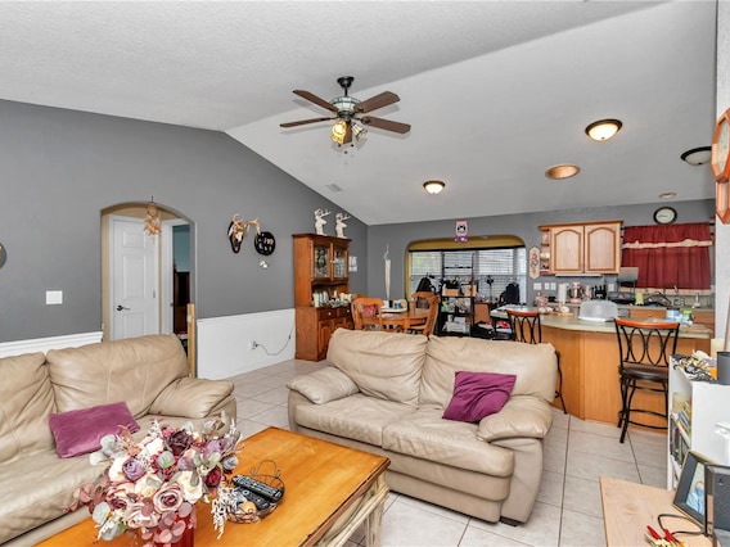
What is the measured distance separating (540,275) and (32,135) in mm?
7040

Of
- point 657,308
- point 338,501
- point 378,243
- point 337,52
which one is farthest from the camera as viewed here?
point 378,243

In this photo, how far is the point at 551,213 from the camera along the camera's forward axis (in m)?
6.45

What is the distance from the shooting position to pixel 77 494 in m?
1.14

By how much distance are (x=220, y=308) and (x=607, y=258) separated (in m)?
5.94

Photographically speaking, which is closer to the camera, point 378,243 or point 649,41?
point 649,41

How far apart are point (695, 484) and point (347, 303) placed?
539 centimetres

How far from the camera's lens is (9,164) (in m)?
3.18

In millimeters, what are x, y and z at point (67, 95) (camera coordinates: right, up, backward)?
(-2624, 1567, -3214)

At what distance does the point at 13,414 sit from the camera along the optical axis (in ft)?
6.71

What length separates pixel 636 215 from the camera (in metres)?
5.85

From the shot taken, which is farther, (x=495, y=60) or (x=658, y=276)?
(x=658, y=276)

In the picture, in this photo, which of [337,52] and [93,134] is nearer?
[337,52]

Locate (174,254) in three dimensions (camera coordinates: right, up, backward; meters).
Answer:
(-3.42, 0.33, -6.56)

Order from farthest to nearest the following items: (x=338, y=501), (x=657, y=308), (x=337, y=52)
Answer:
(x=657, y=308), (x=337, y=52), (x=338, y=501)

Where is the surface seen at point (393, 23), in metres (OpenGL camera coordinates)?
(0.19, 1.70, -2.52)

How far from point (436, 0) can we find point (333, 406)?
9.03ft

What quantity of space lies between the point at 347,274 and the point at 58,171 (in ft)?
14.6

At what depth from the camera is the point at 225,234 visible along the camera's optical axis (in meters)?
5.00

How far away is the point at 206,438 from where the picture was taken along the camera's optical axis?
4.18 ft

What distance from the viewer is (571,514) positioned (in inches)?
85.4

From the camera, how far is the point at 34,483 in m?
1.72

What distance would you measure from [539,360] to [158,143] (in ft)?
14.7
